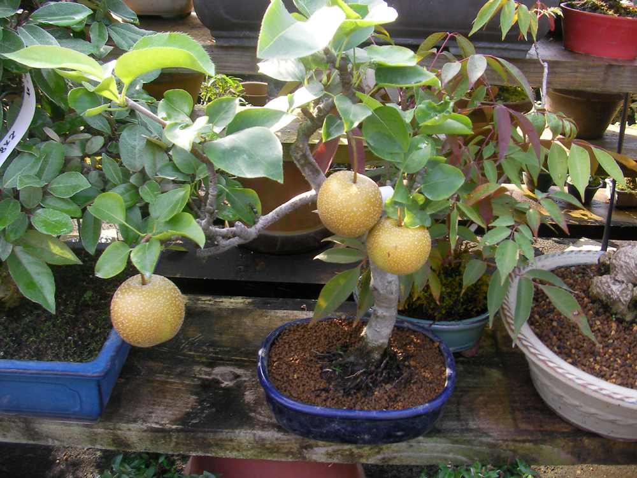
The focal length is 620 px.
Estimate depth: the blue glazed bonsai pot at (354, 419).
Looks like 29.8 inches.
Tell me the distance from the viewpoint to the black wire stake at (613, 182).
44.8 inches, roughly.
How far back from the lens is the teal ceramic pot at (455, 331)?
36.1 inches, roughly.
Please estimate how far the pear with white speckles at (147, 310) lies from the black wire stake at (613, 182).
I'd say 34.9 inches.
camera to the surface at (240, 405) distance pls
Approximately 33.8 inches.
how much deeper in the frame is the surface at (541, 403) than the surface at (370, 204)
I'd say 9.8 inches.
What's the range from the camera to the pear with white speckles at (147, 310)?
It's about 25.4 inches away.
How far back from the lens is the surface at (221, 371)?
Its depth is about 35.9 inches.
